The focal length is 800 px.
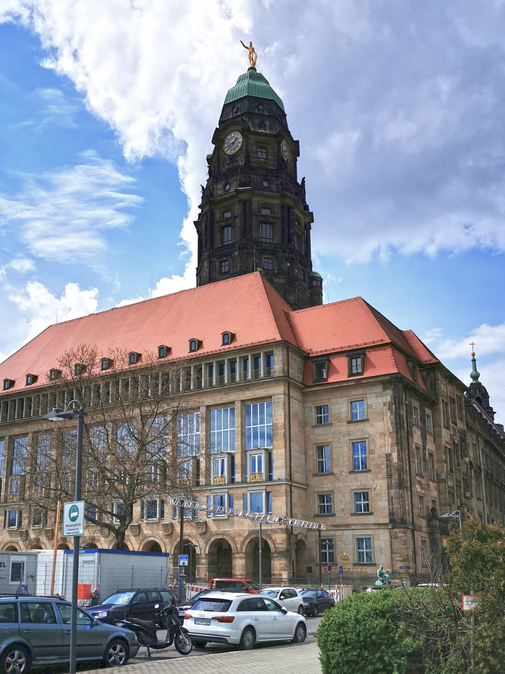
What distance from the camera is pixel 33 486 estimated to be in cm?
4690

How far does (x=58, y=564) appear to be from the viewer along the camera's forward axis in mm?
34815

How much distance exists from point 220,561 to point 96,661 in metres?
40.0

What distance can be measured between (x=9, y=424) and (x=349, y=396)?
3057cm

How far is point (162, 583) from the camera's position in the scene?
36458mm

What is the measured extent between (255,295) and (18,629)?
46.4 metres

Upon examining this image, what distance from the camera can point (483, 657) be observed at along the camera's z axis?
11.0 metres

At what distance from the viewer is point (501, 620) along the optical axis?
11.1 metres

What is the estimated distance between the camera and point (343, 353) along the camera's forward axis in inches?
2219

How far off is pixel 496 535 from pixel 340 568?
39.5 meters

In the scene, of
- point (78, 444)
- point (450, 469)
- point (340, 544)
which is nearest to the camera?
point (78, 444)

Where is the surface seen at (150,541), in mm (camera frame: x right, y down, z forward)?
(-7384, 14742, 57464)

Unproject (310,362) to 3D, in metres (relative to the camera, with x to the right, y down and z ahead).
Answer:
(4.21, 1.81, 57.57)

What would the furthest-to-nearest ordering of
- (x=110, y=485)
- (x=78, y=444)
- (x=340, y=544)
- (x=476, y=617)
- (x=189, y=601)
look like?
(x=340, y=544)
(x=110, y=485)
(x=189, y=601)
(x=78, y=444)
(x=476, y=617)

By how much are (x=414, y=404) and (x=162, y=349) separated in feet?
63.8

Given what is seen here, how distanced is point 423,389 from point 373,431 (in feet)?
22.2

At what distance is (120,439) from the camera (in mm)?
44699

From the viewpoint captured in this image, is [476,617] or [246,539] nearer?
[476,617]

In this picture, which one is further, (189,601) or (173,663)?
(189,601)

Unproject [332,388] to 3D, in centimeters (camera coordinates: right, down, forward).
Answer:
(559, 356, 5562)

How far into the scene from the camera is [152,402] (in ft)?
166

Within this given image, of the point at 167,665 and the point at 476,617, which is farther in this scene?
the point at 167,665

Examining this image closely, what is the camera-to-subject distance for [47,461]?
48641mm
